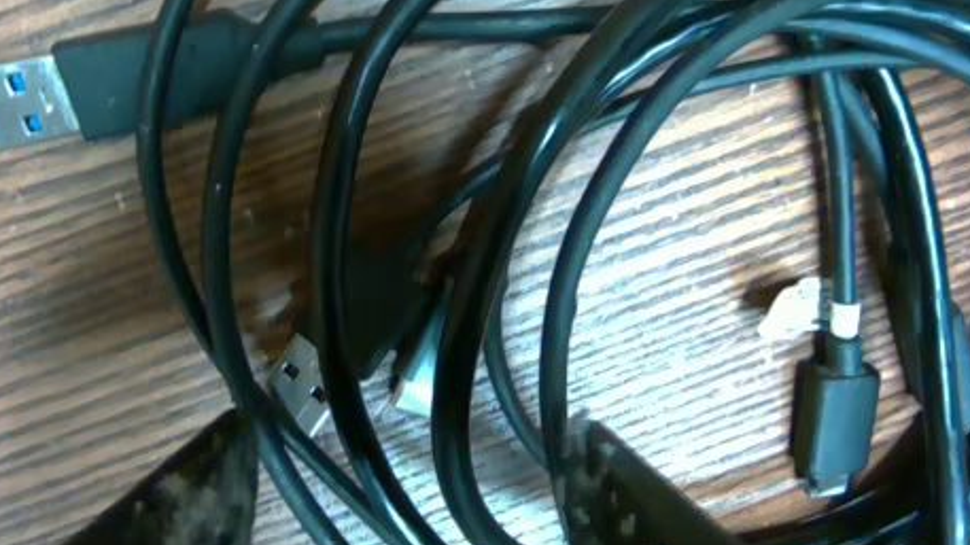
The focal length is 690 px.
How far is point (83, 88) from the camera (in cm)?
9.8
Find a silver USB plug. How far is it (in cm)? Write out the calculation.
Position in the image: (22, 98)
Endpoints: (13, 62), (33, 143)
Apparent size = sqrt((33 - 13)**2 + (143 - 62)**2) = 83 px
Actual size ~ 1.2 cm
Distance from the camera = focal length * actual size / apparent size = 690 * 1.2 / 83 = 10.0 cm
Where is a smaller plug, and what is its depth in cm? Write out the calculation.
Position in the image: (837, 397)
Endpoints: (797, 427), (871, 432)
Apparent size = sqrt((871 - 797)**2 + (432 - 427)**2) = 74 px
Actual size ~ 1.3 cm
Distance from the camera = focal length * actual size / apparent size = 690 * 1.3 / 74 = 12.1 cm
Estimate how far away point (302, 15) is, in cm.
10.1
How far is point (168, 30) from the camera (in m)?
0.097
